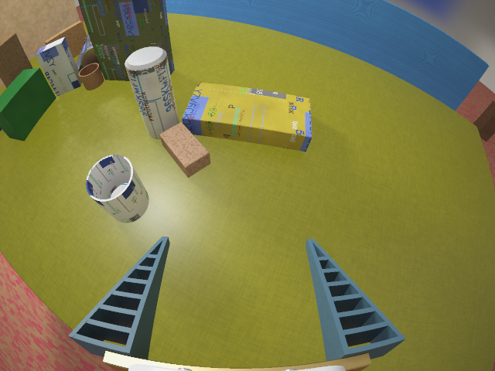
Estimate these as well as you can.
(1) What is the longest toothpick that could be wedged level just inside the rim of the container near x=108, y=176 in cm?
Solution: 5.6
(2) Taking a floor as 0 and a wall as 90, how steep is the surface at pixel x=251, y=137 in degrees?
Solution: 90
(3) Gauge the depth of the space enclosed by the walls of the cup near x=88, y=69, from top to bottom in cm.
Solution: 3.7
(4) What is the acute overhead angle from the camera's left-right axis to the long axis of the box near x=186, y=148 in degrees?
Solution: 50
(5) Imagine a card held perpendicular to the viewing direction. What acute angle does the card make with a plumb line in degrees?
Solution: 61
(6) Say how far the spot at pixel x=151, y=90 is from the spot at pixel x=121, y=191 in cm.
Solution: 13.6
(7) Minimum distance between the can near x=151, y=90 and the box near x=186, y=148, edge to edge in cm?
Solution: 0.4
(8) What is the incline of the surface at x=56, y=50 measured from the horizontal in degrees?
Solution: 89
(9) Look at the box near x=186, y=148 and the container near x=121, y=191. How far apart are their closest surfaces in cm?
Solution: 5.6
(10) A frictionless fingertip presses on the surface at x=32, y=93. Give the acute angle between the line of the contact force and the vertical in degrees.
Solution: 90
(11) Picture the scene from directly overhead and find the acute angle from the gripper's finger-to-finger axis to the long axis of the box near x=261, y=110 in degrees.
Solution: 8
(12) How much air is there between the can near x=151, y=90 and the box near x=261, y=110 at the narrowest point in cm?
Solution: 1.1
